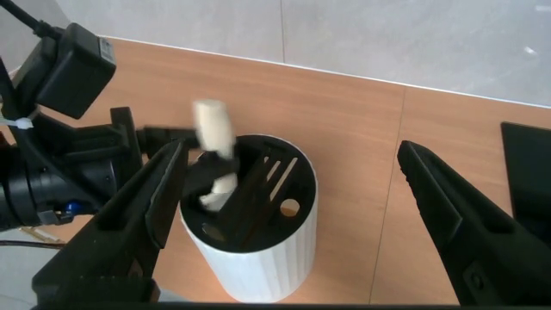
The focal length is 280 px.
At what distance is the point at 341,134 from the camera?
627mm

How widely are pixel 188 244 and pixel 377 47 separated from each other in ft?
1.868

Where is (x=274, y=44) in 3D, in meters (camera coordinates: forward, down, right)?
(0.720, -0.285, 0.002)

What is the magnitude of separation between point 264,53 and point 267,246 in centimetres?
59.8

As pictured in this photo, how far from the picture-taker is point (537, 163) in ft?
1.745

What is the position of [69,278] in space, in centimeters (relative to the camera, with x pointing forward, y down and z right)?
(6.7, 3.0, -4.9)

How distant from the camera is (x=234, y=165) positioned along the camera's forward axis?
12.47 inches

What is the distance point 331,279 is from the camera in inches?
16.94

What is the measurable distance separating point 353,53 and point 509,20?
287 millimetres

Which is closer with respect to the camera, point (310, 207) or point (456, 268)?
point (456, 268)

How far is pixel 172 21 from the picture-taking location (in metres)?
0.785

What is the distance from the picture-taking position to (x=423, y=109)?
64.1 centimetres

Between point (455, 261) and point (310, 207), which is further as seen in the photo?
point (310, 207)

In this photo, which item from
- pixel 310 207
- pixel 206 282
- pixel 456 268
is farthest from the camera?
pixel 206 282

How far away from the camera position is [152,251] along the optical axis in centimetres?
9.4

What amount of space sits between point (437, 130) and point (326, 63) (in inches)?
11.97

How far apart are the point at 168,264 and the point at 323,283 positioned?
0.255 meters

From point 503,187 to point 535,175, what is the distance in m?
0.071

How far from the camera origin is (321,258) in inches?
17.80

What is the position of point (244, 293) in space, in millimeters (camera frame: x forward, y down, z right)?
(359, 179, -38)

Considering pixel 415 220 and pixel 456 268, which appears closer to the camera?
pixel 456 268

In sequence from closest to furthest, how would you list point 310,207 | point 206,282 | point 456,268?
point 456,268
point 310,207
point 206,282

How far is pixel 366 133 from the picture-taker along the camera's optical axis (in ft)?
2.044
